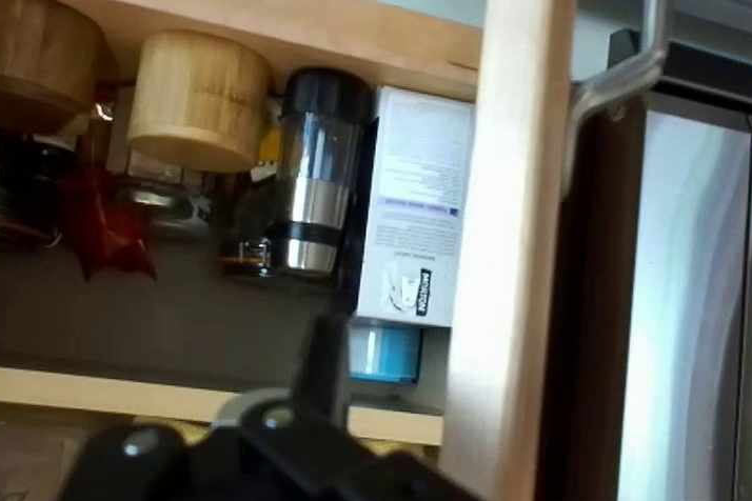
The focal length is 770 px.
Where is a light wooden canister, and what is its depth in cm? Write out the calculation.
Position in the image: (197, 113)
Opposite edges: (136, 90), (262, 113)
Size in pixels = √((262 - 136)² + (113 - 90)²) = 128 px
Real size ≈ 8.2 cm
Depth = focal length · real size / size in pixels = 770 · 8.2 / 128 = 49.3 cm
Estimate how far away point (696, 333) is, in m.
0.437
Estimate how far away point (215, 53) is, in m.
0.500
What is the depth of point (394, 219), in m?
0.541
